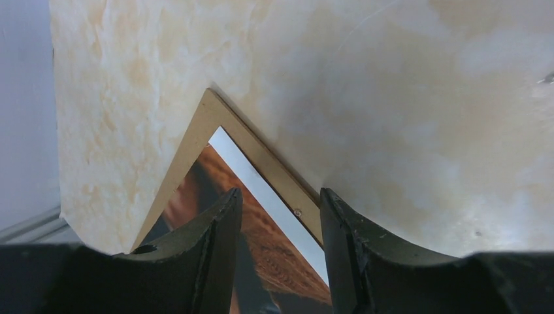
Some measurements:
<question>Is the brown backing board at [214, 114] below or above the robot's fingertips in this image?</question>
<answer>above</answer>
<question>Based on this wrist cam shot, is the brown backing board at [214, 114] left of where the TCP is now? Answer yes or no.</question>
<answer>yes</answer>
